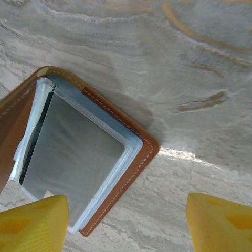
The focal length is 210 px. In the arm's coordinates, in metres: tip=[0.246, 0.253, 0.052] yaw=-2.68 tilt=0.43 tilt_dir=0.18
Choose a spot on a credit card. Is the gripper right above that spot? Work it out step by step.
Credit card: pixel (75, 152)
Where the gripper would land: (151, 165)
Error right in the image ~ -0.044 m
Error up in the image ~ 0.008 m
Image right, in the arm's axes = (cos(yaw), sin(yaw)) = (cos(-2.68), sin(-2.68)) = (-0.895, -0.445)
Image up, in the arm's axes = (-sin(yaw), cos(yaw)) = (0.445, -0.895)
Move = error right * image right + error up * image up = -0.044 * (-0.895, -0.445) + 0.008 * (0.445, -0.895) = (0.043, 0.012) m
Goal = tip + move = (0.246, 0.253) + (0.043, 0.012) = (0.289, 0.265) m
Distance to move = sqrt(0.043**2 + 0.012**2) = 0.045 m
Lined up (within 0.02 m)? 0.045 >= 0.02, so no
